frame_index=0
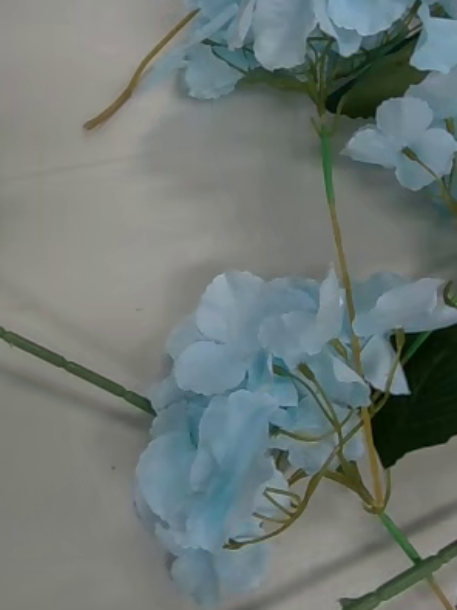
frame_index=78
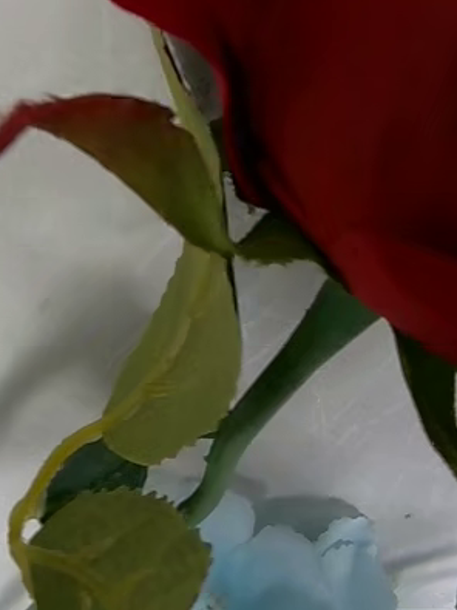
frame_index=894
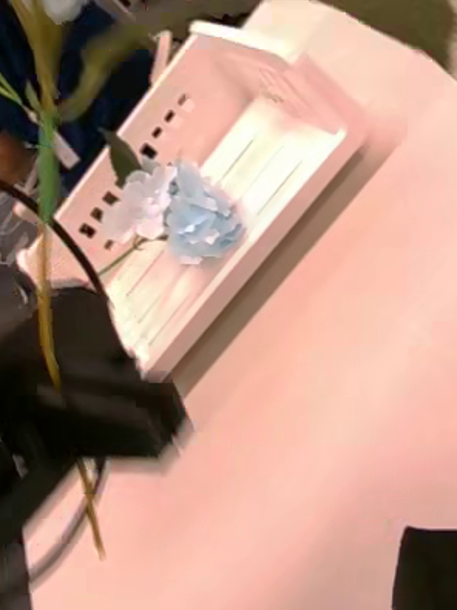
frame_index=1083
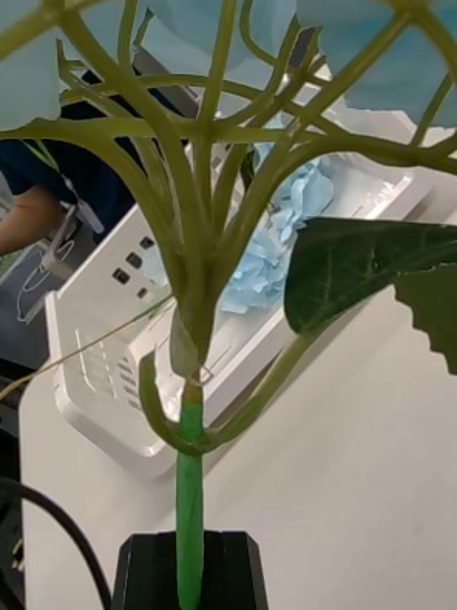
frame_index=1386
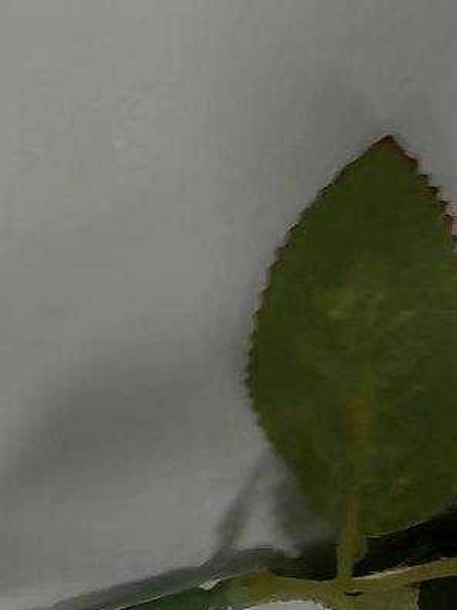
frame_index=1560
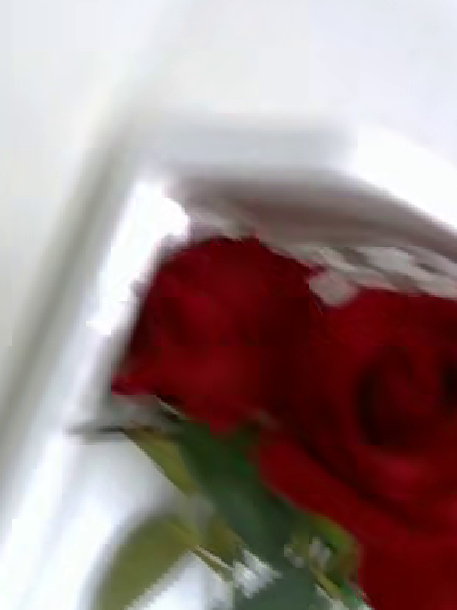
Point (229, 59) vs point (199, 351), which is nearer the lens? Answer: point (199, 351)
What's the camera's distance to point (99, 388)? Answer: around 21.7 centimeters
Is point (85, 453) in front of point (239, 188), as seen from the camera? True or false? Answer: false
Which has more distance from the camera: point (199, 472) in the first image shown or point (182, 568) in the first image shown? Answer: point (182, 568) in the first image shown
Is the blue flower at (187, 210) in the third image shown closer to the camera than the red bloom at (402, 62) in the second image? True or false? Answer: false
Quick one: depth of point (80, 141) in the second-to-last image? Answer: around 6.5 centimeters
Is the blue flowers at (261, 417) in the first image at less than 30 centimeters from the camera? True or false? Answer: true
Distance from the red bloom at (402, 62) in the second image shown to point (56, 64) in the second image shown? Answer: around 4.8 centimeters
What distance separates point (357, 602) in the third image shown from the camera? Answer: around 37.5 centimeters
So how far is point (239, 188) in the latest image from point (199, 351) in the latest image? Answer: around 5.6 centimeters
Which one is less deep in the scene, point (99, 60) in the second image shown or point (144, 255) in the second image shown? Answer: point (99, 60) in the second image shown
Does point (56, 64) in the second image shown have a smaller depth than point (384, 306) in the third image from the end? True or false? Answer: true
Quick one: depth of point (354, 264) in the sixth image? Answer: around 22.4 centimeters
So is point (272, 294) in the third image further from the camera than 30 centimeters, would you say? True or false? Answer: true
